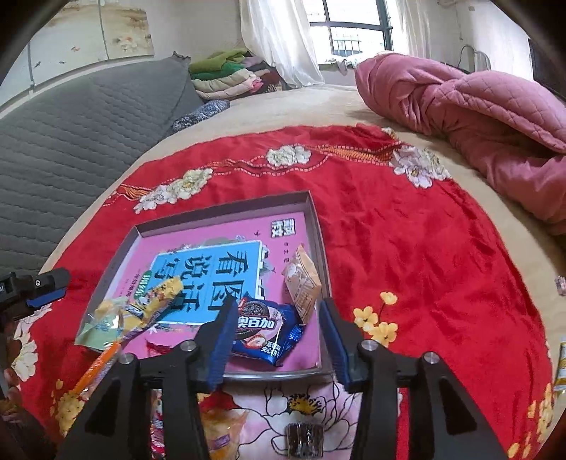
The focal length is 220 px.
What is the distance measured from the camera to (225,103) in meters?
1.168

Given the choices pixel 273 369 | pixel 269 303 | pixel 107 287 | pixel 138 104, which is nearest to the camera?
pixel 273 369

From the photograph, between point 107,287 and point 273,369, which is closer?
point 273,369

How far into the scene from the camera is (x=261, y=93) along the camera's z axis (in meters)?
1.486

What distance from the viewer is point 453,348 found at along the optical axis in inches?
5.18

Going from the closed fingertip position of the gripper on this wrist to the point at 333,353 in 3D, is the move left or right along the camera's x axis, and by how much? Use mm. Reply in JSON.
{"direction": "right", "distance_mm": 22}

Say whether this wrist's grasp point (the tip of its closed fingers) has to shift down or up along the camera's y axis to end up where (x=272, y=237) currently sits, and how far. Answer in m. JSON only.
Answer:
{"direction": "up", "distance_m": 0.049}

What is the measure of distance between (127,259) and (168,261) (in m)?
0.093

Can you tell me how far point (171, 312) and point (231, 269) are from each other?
8.8cm

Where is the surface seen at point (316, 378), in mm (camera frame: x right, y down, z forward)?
(30, 107, 154)

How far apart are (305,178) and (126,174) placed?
0.758m

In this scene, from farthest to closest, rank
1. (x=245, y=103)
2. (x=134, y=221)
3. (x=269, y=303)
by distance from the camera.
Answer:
(x=245, y=103), (x=134, y=221), (x=269, y=303)

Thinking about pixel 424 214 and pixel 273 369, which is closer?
pixel 273 369

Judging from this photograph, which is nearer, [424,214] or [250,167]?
[424,214]

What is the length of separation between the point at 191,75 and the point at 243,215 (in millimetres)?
1831

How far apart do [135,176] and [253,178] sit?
0.467 metres

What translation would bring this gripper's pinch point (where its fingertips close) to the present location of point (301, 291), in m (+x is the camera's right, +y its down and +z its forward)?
(0.016, -0.001, 0.045)

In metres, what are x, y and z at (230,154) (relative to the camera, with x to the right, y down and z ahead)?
(-0.125, -0.229, 0.492)

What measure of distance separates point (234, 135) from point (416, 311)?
2.050 ft

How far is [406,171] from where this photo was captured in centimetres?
32.5

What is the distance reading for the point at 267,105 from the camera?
3.142ft

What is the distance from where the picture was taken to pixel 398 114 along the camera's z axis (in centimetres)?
48.3

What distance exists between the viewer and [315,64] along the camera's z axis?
175.1cm

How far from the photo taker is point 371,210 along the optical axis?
10.57 inches

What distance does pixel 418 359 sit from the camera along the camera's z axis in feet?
0.217

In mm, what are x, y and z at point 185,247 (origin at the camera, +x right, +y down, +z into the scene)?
(-137, 0, 292)

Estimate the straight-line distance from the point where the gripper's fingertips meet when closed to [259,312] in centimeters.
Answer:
5.1
